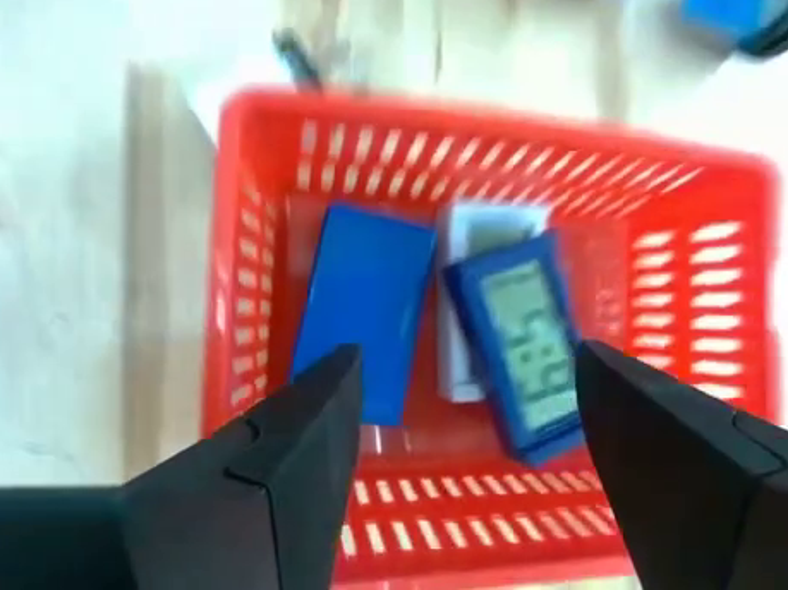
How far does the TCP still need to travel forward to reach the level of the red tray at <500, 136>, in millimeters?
50 mm.
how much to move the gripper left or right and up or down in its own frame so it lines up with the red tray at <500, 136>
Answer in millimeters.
Right by 8 mm and up by 39 mm.
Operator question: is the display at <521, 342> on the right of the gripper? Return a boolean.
True
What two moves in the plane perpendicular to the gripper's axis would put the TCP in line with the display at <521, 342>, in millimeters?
Right by 17 mm and down by 20 mm.
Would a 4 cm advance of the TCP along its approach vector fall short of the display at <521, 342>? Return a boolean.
True
